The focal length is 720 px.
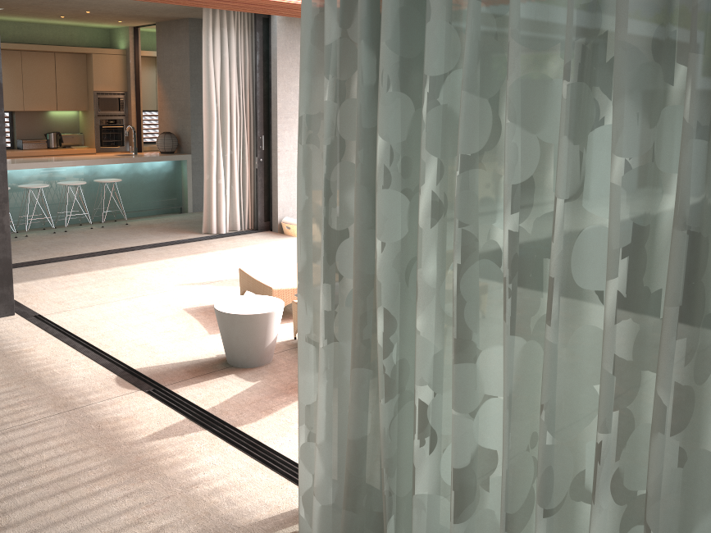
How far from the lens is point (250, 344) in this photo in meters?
4.83

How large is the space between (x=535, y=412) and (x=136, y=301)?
4.95m

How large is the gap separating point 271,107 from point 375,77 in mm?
7349

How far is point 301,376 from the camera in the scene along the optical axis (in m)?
2.77

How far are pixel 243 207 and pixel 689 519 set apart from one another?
836 centimetres

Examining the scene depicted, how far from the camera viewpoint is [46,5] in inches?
363

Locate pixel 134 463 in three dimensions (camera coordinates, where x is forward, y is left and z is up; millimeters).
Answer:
(3623, 1071, -947)

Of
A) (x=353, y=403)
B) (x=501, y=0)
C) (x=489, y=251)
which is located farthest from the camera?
(x=353, y=403)

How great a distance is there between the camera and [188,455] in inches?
146

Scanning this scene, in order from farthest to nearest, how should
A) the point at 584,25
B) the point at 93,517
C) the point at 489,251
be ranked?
the point at 93,517, the point at 489,251, the point at 584,25

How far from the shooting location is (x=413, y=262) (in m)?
2.35

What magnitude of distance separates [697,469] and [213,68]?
824cm

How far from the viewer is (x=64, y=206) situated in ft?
32.0

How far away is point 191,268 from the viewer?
25.1 feet

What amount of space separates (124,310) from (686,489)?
5.17 meters

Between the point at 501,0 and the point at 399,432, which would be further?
the point at 399,432

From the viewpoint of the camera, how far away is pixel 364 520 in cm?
268

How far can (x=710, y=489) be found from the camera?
1.82 metres

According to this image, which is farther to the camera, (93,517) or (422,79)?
(93,517)

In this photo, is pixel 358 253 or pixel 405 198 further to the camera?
pixel 358 253

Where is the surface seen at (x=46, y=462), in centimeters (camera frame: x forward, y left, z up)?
(362, 150, -94)

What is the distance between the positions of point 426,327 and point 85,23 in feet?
36.3

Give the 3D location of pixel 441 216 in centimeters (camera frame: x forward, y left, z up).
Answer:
(218, -26, 15)
